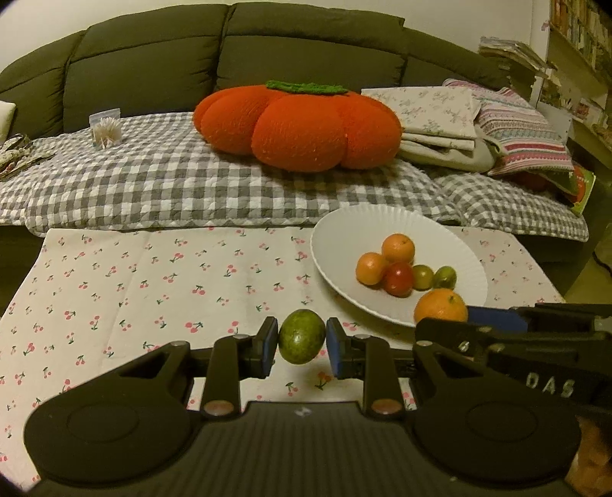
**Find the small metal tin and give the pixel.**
not in the image

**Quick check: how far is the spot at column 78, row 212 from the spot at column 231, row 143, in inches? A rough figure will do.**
10

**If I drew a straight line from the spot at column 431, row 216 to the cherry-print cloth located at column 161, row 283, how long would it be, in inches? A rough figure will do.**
15

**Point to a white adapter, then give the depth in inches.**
not in the image

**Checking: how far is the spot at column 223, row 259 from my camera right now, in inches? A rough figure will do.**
13

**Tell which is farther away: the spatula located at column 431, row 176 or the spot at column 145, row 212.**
not in frame

